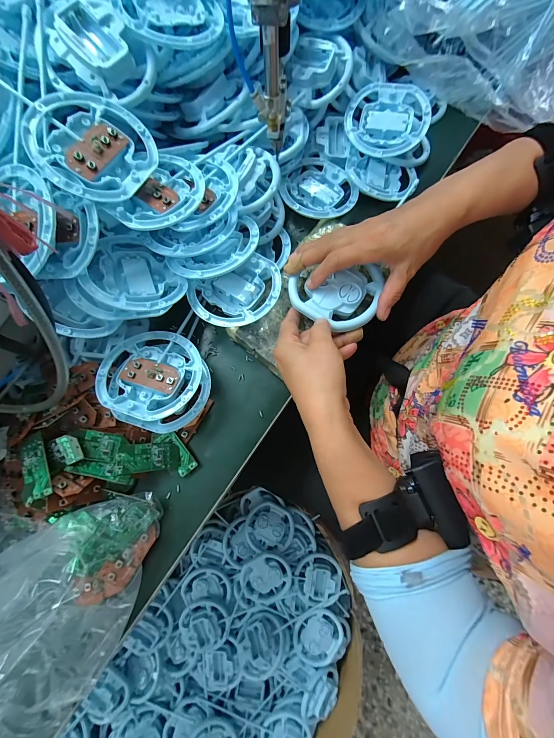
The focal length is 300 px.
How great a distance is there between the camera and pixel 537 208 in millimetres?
286

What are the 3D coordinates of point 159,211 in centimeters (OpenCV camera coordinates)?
(-11.5, -15.5, 29.5)

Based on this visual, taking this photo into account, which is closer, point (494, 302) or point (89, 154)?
point (494, 302)

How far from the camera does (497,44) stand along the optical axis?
1.418 ft

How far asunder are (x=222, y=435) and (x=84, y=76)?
0.376 m

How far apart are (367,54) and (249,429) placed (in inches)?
20.88

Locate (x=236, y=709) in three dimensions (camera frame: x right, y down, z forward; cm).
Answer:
(-8.6, 72.5, 65.9)

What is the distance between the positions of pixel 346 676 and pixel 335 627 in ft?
0.506

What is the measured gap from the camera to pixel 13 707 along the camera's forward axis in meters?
0.288

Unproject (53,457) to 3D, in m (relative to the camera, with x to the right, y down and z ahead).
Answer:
(-0.223, 0.088, 0.304)

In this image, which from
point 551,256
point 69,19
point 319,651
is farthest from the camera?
point 319,651

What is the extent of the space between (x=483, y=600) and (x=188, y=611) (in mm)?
645

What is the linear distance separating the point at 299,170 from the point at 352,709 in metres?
1.048

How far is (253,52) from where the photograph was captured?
355mm

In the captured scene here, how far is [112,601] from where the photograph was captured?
311 mm

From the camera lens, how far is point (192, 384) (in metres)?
0.318

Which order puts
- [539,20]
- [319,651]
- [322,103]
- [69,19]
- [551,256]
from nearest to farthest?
[551,256] → [69,19] → [322,103] → [539,20] → [319,651]

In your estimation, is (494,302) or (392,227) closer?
(494,302)

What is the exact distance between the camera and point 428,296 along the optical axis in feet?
1.734

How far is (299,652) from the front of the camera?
64.2 centimetres

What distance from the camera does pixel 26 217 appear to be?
0.843 feet

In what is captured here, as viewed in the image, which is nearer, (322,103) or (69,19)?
(69,19)

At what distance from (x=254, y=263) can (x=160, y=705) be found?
36.03 inches
